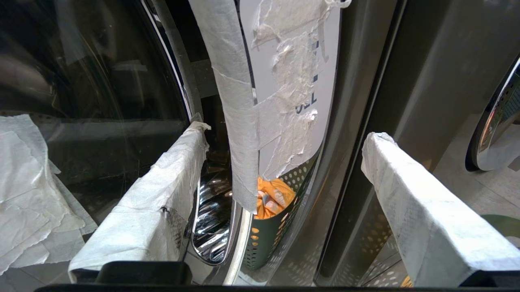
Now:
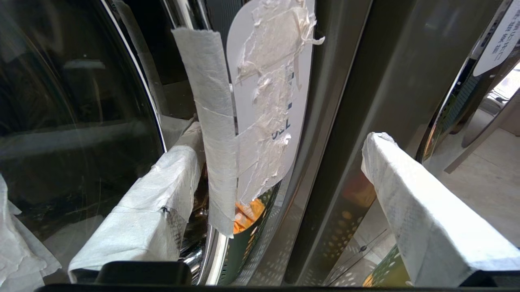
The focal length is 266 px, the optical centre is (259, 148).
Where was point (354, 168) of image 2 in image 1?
hidden
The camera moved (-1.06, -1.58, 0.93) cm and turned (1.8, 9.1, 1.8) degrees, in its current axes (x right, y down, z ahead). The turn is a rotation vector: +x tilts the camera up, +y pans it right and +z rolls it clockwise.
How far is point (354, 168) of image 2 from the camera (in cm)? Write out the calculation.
In image 1: hidden, so can't triangulate
Depth: about 25.2 cm
